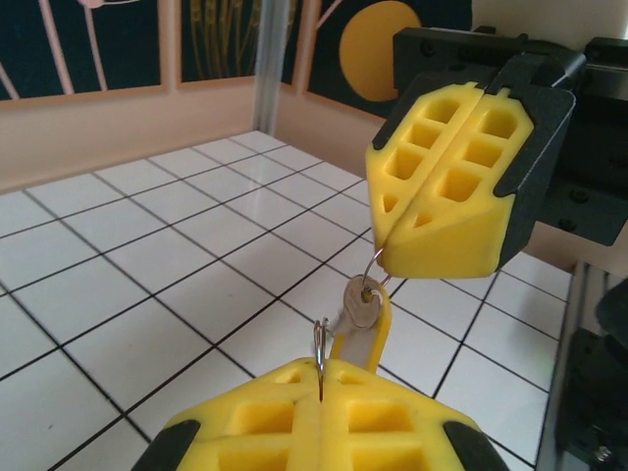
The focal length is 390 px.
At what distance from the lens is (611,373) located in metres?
0.386

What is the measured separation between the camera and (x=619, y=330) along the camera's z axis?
1.187 feet

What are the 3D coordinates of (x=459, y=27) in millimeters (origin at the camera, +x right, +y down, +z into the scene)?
(251, -357, 654)

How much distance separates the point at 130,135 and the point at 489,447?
766mm

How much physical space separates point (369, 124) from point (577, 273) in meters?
0.469

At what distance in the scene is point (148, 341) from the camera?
38.1 cm

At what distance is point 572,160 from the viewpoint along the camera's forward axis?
143mm

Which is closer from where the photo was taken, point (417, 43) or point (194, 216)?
point (417, 43)

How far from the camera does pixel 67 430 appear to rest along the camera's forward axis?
301 millimetres

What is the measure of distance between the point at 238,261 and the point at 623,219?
1.394 feet

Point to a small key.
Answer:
[361, 300]

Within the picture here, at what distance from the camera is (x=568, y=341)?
1.593 ft

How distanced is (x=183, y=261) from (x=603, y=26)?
45.5 cm

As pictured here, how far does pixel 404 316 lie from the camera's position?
475 mm

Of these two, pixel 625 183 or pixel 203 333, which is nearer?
pixel 625 183

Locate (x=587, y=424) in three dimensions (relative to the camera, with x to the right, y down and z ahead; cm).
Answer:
(27.1, 18.4, 37.8)

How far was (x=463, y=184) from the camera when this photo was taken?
0.118 m

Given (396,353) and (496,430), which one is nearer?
(496,430)
